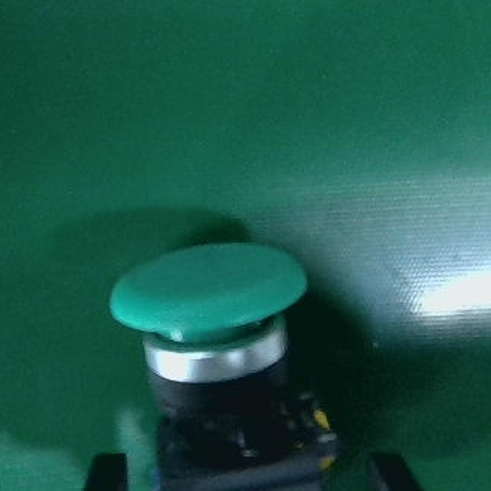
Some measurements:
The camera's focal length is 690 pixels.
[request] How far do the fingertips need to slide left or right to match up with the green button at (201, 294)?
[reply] Left 1.2 cm
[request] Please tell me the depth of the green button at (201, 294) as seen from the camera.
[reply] Roughly 14.0 cm
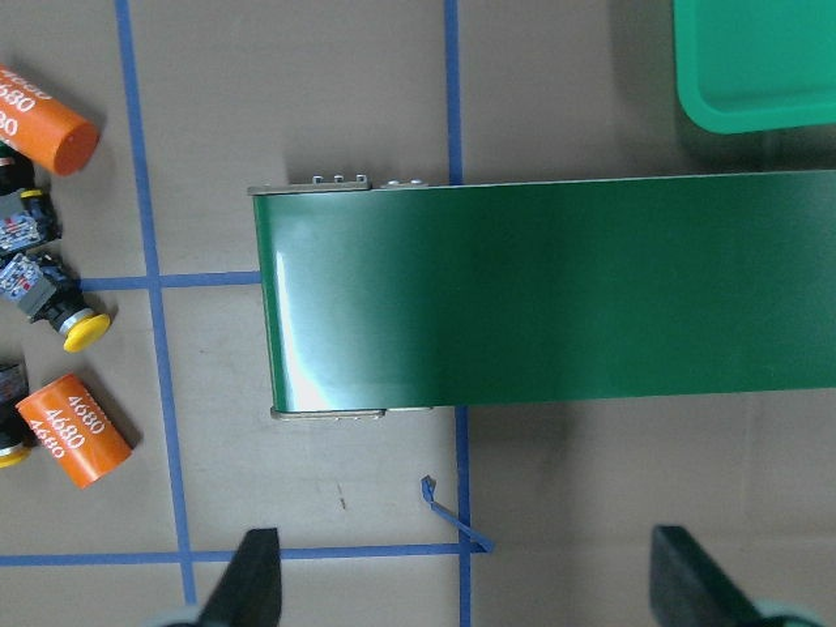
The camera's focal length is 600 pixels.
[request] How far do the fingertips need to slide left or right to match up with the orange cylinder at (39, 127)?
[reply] Left 27.5 cm
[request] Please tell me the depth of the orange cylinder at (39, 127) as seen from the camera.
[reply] Roughly 41.4 cm
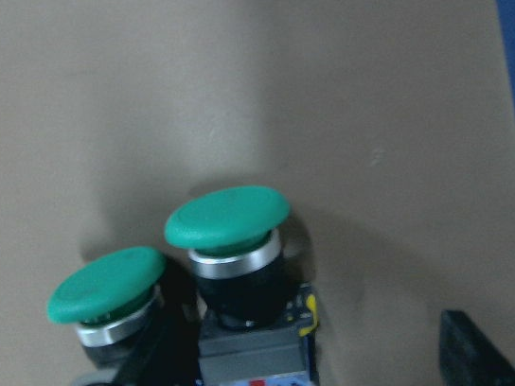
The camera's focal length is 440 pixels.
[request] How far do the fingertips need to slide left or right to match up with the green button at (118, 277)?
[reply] Left 6.1 cm
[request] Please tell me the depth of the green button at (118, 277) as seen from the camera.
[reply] Roughly 13.4 cm
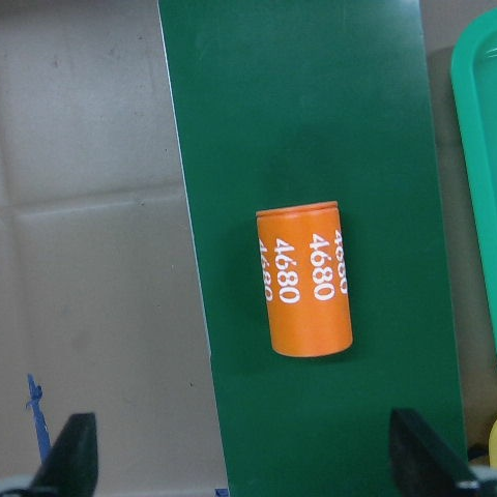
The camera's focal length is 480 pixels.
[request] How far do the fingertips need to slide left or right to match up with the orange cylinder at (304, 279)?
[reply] Right 4.1 cm
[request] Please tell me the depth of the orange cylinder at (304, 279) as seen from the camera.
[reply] Roughly 25.8 cm
